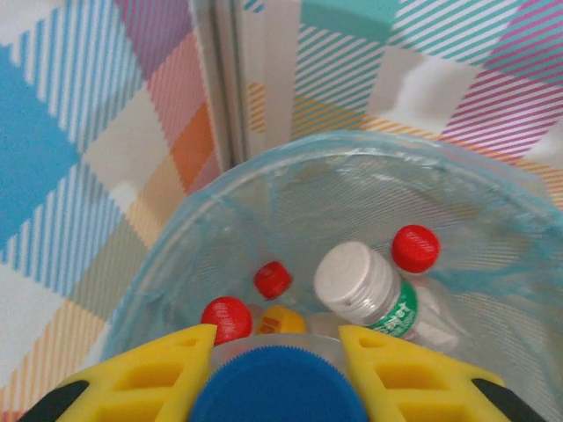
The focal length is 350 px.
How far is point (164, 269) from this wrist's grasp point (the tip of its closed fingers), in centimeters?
14.3

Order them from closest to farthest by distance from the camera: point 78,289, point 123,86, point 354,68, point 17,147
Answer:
1. point 17,147
2. point 123,86
3. point 78,289
4. point 354,68

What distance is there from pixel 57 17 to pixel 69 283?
19.8 centimetres

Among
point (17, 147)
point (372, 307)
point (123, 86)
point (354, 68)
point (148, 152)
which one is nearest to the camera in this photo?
point (372, 307)

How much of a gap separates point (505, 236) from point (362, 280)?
0.108 meters

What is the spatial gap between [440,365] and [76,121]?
0.849ft

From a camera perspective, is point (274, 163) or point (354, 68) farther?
point (354, 68)

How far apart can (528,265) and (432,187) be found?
0.072m

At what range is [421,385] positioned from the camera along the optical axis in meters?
0.071

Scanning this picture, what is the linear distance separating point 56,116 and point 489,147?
40.4 cm

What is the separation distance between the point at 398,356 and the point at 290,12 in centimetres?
34.4

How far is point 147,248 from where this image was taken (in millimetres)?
394

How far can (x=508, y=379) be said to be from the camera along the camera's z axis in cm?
22.1

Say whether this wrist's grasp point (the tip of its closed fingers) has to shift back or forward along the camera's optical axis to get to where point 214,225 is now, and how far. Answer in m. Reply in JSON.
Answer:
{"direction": "forward", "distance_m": 0.146}

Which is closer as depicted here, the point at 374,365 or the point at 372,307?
the point at 374,365

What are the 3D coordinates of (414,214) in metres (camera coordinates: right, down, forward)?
(0.100, 0.001, 0.250)

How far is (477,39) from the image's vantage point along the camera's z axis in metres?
0.292

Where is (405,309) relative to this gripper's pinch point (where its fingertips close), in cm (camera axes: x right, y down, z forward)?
(6.9, 1.8, 9.3)

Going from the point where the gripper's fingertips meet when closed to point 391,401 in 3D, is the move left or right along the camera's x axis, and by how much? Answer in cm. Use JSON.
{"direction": "right", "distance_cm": 1.8}

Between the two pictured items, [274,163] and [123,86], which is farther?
[123,86]

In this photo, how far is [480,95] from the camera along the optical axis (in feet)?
1.084

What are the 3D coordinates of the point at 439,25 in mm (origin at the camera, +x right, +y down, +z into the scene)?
(140, -160, 294)

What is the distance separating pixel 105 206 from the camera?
11.75 inches

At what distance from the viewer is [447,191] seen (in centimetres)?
22.5

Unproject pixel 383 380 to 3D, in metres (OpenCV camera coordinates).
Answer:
(0.021, 0.032, 0.066)

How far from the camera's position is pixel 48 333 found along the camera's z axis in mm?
281

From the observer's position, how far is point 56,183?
239 mm
